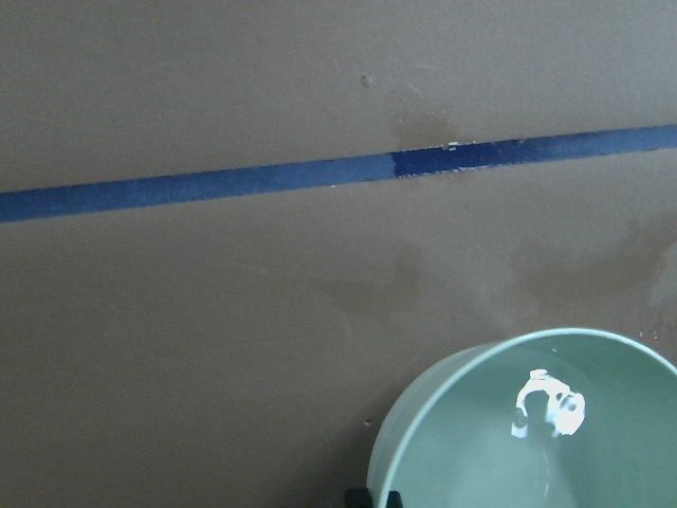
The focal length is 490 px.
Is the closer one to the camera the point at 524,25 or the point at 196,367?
the point at 196,367

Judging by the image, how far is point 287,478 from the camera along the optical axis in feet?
0.59

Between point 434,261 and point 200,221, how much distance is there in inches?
3.46

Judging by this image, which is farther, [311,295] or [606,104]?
[606,104]

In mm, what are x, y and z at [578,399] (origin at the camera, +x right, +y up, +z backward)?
(93, -56, -192)

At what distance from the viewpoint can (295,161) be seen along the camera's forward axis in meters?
0.18

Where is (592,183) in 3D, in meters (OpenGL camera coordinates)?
(0.105, 0.030, -0.203)

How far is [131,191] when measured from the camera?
16.6 cm

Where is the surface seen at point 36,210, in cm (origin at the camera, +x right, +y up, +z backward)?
(-9.9, 1.5, -16.0)

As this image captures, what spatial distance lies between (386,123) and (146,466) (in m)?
0.15

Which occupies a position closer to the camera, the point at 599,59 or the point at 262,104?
the point at 262,104

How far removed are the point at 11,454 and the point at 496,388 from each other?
170 mm

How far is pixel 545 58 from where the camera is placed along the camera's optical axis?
0.20 metres

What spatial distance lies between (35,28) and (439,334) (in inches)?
6.92

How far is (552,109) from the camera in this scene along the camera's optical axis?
198 mm

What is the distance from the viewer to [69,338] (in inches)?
6.42

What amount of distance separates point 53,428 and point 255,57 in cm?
14.3

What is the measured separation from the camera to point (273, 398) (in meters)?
0.18

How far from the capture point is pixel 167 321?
0.556ft

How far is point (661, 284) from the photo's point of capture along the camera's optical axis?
21.1 cm

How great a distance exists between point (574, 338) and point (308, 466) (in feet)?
0.35
